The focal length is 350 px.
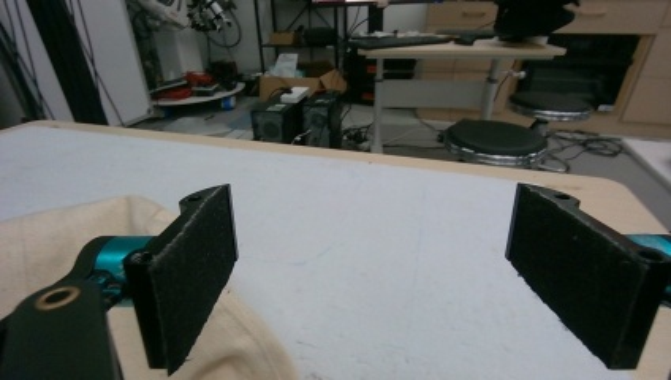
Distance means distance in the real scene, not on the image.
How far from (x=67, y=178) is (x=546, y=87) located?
2.796 meters

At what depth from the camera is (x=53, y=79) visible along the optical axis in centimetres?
123.2

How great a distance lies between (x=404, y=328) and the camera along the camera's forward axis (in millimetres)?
220

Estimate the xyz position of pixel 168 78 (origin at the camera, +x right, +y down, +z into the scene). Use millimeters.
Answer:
(-1429, -949, 2929)

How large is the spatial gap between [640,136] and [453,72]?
52.84 inches

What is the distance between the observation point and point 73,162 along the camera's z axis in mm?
452

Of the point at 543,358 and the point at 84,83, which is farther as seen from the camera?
the point at 84,83

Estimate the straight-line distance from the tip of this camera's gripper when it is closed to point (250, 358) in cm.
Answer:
8.9

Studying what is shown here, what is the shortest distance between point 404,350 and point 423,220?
0.465ft

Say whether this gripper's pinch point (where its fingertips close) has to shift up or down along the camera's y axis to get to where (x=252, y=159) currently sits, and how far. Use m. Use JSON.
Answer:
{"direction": "up", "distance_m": 0.046}

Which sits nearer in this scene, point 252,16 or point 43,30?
point 43,30

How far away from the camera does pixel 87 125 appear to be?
1.940ft

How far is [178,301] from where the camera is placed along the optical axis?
0.069 m

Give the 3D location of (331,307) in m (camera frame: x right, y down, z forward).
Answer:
(-0.003, 0.081, 0.235)

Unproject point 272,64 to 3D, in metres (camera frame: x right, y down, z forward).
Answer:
(-0.620, -1.239, 3.402)

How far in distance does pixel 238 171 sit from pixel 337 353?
274 millimetres

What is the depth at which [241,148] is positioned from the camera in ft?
1.684

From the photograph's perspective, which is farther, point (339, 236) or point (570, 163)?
point (570, 163)

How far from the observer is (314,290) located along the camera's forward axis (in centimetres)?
24.9

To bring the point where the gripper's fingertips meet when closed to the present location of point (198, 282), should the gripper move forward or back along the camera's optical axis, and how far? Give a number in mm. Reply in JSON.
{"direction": "back", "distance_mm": 35}

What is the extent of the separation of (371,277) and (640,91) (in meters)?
2.881

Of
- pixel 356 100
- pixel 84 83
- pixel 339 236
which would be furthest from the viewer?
pixel 356 100

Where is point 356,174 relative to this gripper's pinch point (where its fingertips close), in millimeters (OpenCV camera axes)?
(16, -23, 295)

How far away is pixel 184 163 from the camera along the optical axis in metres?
0.442

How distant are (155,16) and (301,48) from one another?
3.965 feet

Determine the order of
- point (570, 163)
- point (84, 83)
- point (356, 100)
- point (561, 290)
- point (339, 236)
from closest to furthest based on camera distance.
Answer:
point (561, 290)
point (339, 236)
point (84, 83)
point (570, 163)
point (356, 100)

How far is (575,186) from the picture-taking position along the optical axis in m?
0.414
